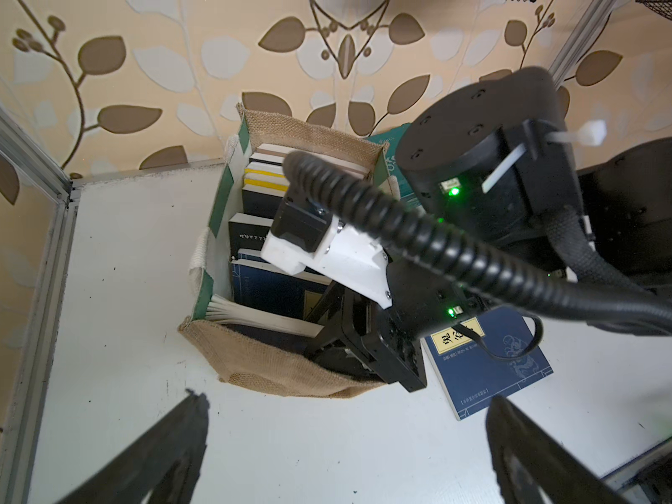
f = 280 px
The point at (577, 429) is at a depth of 40.4cm.
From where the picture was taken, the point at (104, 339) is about 43.4cm away.
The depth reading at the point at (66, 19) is 42.1cm.
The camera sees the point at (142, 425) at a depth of 38.4cm.
